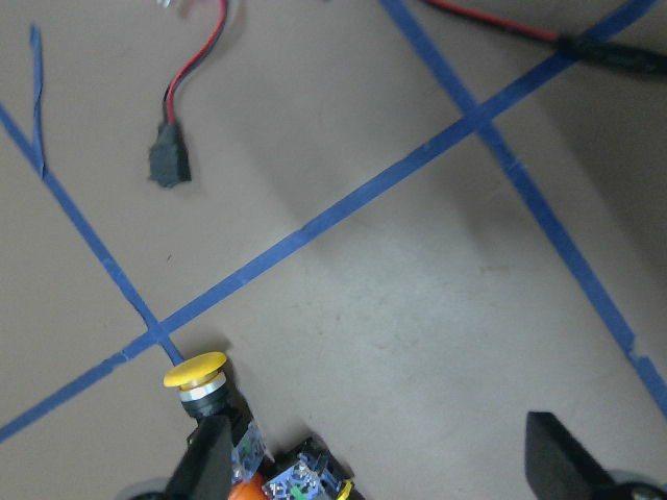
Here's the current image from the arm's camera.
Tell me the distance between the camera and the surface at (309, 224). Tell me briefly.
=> Maybe 290 mm.
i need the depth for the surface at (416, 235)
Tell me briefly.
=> 279 mm.
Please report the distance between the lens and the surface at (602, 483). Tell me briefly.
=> 109 mm or so.
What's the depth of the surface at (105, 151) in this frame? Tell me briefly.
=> 305 mm.
